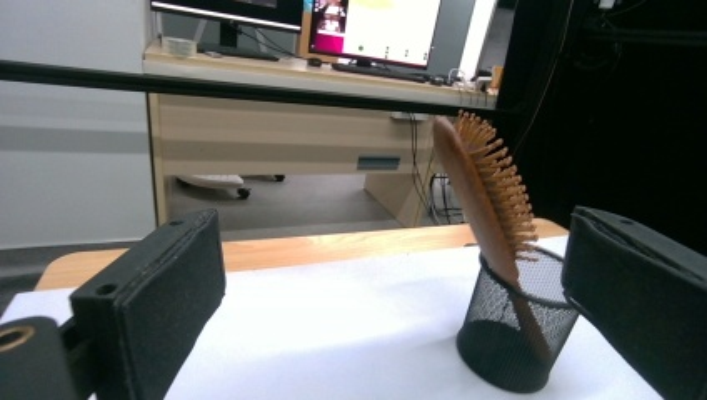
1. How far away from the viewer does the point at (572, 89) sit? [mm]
1380 mm.
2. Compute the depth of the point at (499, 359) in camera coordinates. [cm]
29.4 cm.
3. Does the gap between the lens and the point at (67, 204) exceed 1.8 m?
No.
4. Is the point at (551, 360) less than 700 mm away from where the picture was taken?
Yes.
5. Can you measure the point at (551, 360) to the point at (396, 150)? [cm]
137.3 cm.
